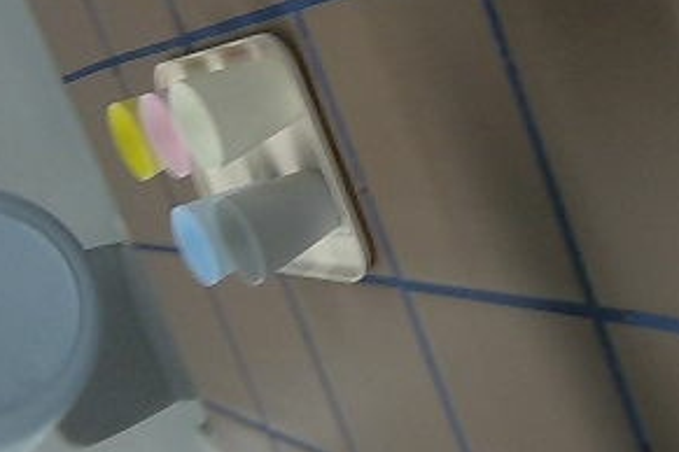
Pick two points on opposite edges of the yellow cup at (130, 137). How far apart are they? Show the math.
Physical size ≈ 7.6 cm
Endpoints: (117, 103), (146, 179)
Size in pixels = √((146 − 117)² + (179 − 103)²) = 81 px
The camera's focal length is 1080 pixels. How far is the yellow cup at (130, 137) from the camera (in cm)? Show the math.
Distance = focal length × physical size / size in pixels = 1080 × 7.6 / 81 = 101.3 cm
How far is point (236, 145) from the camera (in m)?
0.84
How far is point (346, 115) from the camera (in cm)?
82.7
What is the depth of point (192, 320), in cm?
139.4
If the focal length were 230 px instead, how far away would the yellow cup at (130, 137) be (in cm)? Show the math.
Distance = focal length × physical size / size in pixels = 230 × 7.6 / 81 = 21.6 cm
